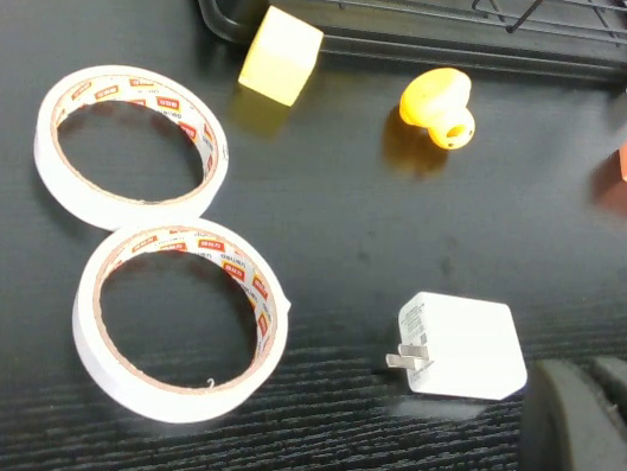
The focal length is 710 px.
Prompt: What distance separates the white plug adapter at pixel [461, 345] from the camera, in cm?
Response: 36.4 centimeters.

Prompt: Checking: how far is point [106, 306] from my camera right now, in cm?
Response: 33.2 centimeters.

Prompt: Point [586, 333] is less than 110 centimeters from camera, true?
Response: Yep.

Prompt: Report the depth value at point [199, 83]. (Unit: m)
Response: 0.438 meters.

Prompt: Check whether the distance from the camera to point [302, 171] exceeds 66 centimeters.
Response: Nope.

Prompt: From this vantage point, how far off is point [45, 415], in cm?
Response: 29.6 centimeters.

